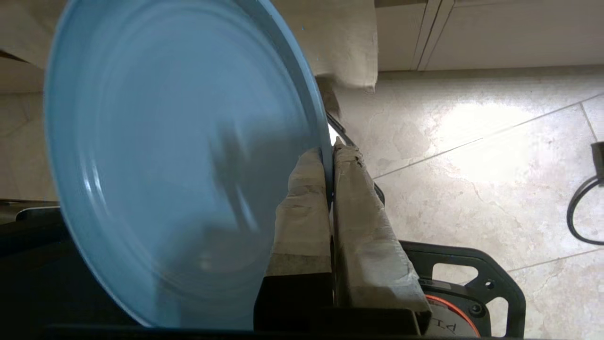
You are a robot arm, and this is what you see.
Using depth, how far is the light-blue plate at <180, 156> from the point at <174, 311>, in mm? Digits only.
92
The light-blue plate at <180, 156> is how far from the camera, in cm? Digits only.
18.0
